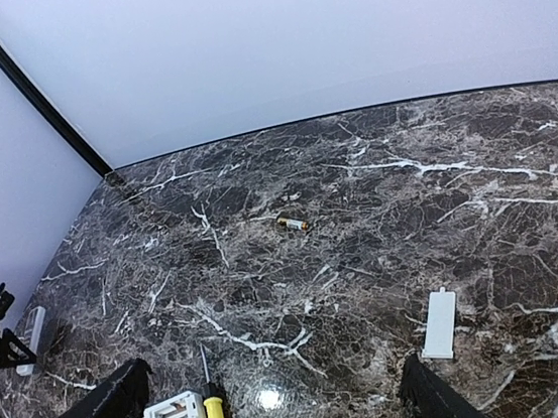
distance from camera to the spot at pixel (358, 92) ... 52.5 centimetres
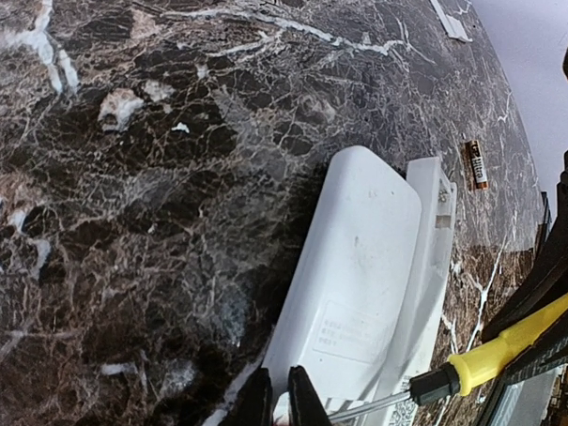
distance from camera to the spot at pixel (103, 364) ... 7.9 centimetres
